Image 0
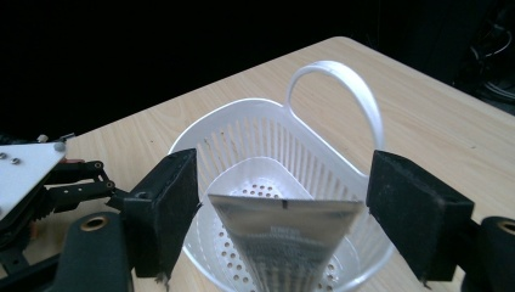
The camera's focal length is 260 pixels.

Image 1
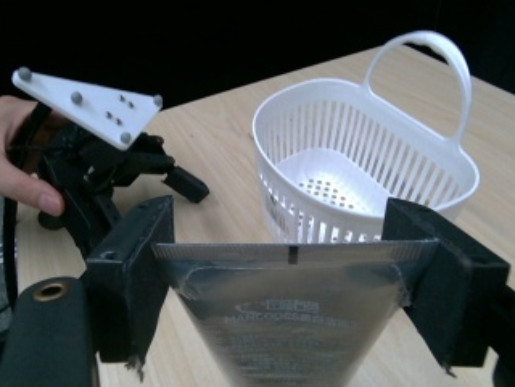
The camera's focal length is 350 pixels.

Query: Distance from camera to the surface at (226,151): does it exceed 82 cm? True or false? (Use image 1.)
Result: False
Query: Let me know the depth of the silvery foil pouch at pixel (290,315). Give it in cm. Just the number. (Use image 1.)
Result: 8.1
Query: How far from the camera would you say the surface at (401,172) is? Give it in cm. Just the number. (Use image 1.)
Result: 28.1
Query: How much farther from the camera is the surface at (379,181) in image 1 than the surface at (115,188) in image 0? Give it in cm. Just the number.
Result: 5.9
